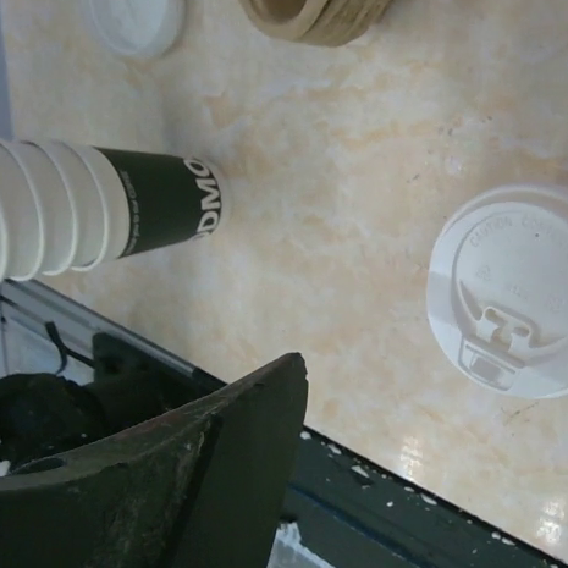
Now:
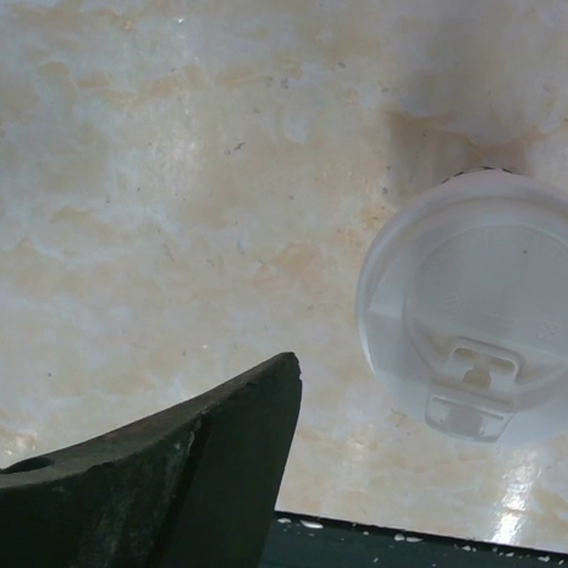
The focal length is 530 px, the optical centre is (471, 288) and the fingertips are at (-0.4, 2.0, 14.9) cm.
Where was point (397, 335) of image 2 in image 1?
[448, 291]
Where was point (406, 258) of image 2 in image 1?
[456, 231]
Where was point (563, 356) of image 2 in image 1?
[566, 328]
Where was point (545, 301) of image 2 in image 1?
[551, 278]
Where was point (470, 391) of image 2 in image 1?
[495, 346]
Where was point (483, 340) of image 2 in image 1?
[508, 306]
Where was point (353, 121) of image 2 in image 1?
[495, 161]
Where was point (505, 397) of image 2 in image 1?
[520, 356]
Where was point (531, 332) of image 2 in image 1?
[543, 304]
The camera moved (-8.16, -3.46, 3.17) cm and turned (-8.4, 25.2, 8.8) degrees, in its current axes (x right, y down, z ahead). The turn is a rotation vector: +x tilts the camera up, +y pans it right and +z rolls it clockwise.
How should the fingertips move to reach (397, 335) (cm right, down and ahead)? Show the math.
Same point in image 1: (448, 291)
Lens distortion: small
Without the rotation = (448, 291) rotated by (8.4, -25.2, -8.8) degrees = (186, 231)
Shift in x = 186 - 397 = -211 px
Pixels from centre = 186 - 471 = -285 px
Depth = (focal length × move right - pixels from centre × move ahead) / shift = (530 × (-8.16) - (-285) × 3.17) / (-211) = (-4324.8 - (-903.45)) / (-211) = -3421.35 / (-211) = 16.2 cm
Right of the camera = (x - centre x) × depth / focal length = (397 - 471) × 16.2 / 530 = -2.3 cm
Down from the camera = (y - centre y) × depth / focal length = (335 - 288) × 16.2 / 530 = 1.4 cm
From the fingertips = (right, down, depth) - fingertips = (-2.3, 1.4, 16.2) - (-0.4, 2.0, 14.9) = (-1.9, -0.6, 1.3) cm
Between the fingers? maybe
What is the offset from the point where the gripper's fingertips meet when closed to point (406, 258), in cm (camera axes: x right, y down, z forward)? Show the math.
Same point in image 1: (456, 231)
Lens distortion: small
Without the rotation = (456, 231) rotated by (8.4, -25.2, -8.8) degrees = (182, 161)
Shift in x = 182 - 406 = -224 px
Pixels from centre = 182 - 471 = -289 px
Depth = (focal length × move right - pixels from centre × move ahead) / shift = (530 × (-8.16) - (-289) × 3.17) / (-224) = (-4324.8 - (-916.13)) / (-224) = -3408.67 / (-224) = 15.2 cm
Right of the camera = (x - centre x) × depth / focal length = (406 - 471) × 15.2 / 530 = -1.9 cm
Down from the camera = (y - centre y) × depth / focal length = (258 - 288) × 15.2 / 530 = -0.9 cm
From the fingertips = (right, down, depth) - fingertips = (-1.9, -0.9, 15.2) - (-0.4, 2.0, 14.9) = (-1.5, -2.9, 0.3) cm
Between the fingers? no
